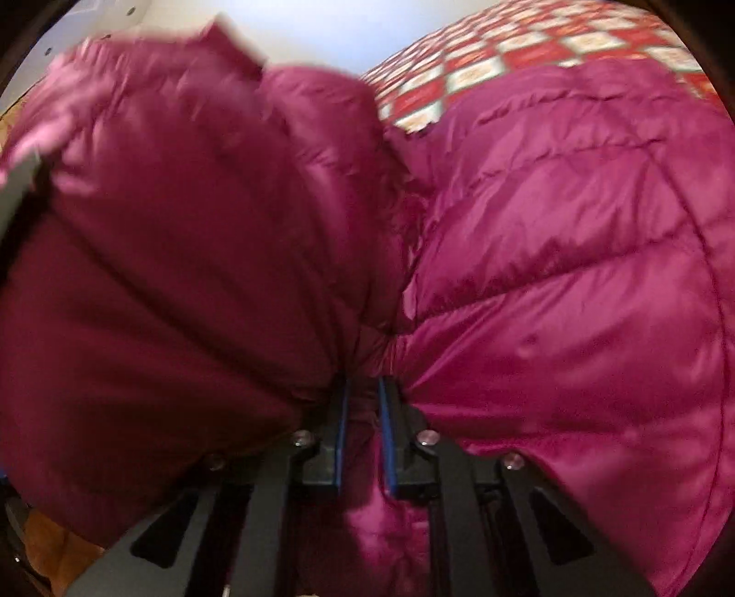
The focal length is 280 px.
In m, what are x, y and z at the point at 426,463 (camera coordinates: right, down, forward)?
(0.018, 0.040, 0.067)

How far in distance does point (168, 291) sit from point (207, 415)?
1.20 inches

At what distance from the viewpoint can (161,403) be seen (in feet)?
0.155

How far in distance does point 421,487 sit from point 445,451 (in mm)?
12

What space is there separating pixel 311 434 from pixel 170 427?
3.7 cm

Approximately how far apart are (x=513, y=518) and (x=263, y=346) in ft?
0.251

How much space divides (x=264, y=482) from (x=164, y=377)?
0.032 metres

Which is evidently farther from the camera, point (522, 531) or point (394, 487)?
point (394, 487)

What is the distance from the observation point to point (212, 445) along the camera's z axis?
0.061 m

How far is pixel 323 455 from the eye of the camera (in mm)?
66

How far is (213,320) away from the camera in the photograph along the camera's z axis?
0.060 meters

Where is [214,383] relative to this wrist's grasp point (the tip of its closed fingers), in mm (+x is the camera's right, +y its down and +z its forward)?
(-36, -20, -70)

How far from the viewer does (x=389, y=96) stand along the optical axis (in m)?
0.397

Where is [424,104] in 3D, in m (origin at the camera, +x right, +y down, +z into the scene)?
(0.084, -0.271, 0.285)

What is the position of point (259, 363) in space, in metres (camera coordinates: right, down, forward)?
(-0.027, 0.013, 0.072)

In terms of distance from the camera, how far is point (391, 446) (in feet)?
0.236

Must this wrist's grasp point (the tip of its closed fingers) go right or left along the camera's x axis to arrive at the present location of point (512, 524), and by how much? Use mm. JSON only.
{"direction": "right", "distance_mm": 34}

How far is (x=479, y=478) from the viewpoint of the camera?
5.8 cm

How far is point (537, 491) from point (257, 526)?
2.52 inches

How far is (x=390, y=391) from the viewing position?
0.313 ft

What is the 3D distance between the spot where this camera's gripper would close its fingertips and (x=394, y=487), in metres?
0.069

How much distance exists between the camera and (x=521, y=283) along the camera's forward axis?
79 mm
